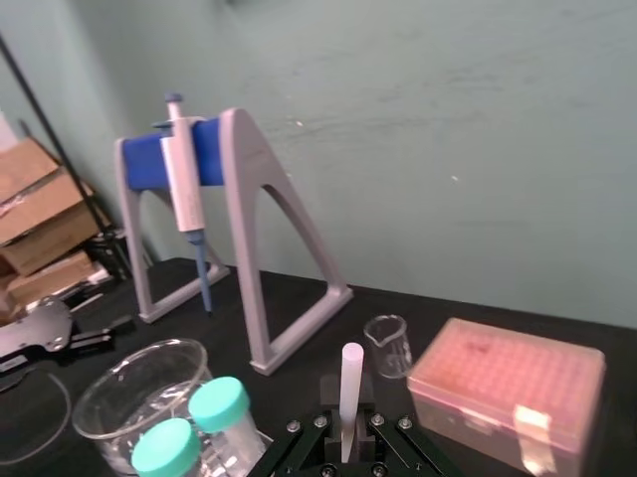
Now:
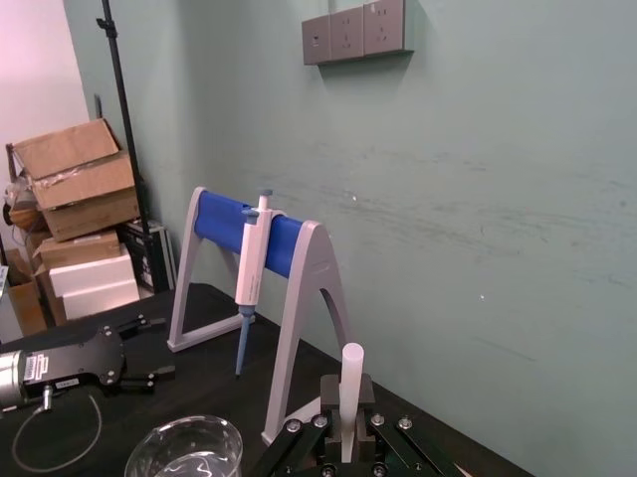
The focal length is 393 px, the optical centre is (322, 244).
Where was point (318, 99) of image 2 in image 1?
[231, 30]
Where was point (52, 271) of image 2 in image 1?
[28, 307]
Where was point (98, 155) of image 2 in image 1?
[37, 176]
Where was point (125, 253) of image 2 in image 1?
[100, 269]
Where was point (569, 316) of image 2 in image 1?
[545, 162]
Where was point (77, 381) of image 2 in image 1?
[23, 358]
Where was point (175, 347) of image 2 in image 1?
[149, 317]
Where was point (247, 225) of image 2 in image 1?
[163, 139]
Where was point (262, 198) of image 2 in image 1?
[172, 106]
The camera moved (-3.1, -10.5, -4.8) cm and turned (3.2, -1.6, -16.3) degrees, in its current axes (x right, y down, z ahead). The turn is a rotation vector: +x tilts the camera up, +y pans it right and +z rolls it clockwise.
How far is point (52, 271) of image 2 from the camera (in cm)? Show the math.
In image 1: (28, 307)
Lens distortion: small
With the camera's turn undone = (28, 307) rotated by (-3.2, 1.6, 16.3) degrees = (35, 245)
Parallax in y = 245 - 271 = -26 px
Pixels from centre = 245 - 244 = 1 px
Depth = (focal length * move down - pixels from centre * move ahead) / parallax = (393 * (-10.5) - 1 * (-4.8)) / (-26) = (-4126.5 - (-4.8)) / (-26) = -4121.7 / (-26) = 158.5 cm
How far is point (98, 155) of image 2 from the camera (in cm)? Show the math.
In image 1: (37, 176)
Lens distortion: small
With the camera's turn undone = (37, 176) rotated by (-3.2, 1.6, 16.3) degrees = (83, 126)
Parallax in y = 126 - 155 = -29 px
Pixels from centre = 126 - 244 = -118 px
Depth = (focal length * move down - pixels from centre * move ahead) / parallax = (393 * (-10.5) - (-118) * (-4.8)) / (-29) = (-4126.5 - 566.4) / (-29) = -4692.9 / (-29) = 161.8 cm
